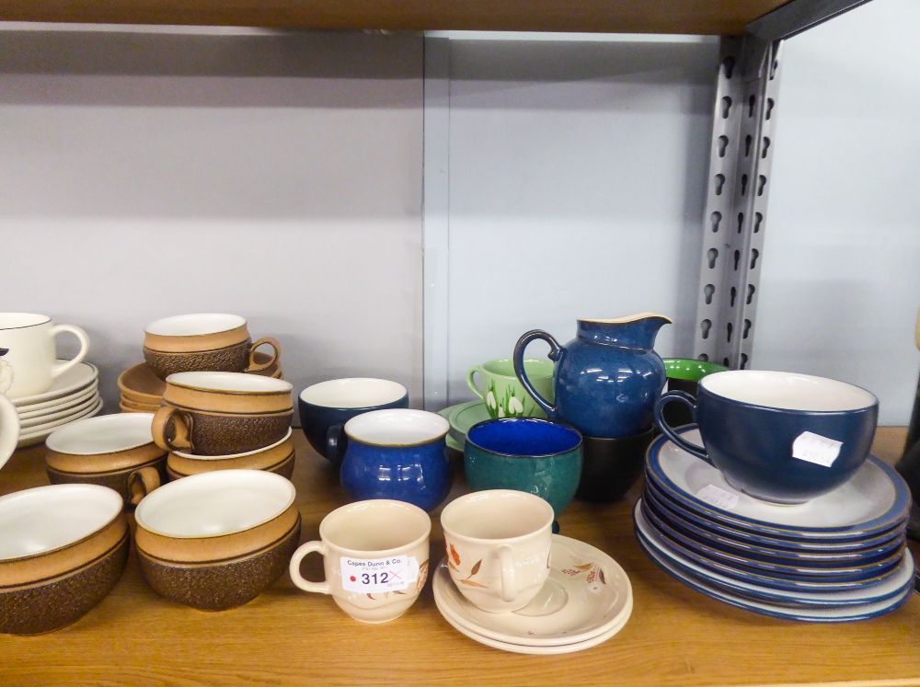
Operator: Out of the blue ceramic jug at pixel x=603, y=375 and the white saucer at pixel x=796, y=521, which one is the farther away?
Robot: blue ceramic jug
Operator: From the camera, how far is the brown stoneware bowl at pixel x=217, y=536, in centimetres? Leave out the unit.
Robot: 54.0
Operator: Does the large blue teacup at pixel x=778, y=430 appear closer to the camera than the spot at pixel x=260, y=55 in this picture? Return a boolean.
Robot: True
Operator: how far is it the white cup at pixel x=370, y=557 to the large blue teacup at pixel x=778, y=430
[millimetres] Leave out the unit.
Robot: 307
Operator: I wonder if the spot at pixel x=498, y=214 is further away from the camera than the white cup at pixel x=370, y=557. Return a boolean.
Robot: True
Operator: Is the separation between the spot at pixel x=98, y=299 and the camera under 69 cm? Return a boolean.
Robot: False
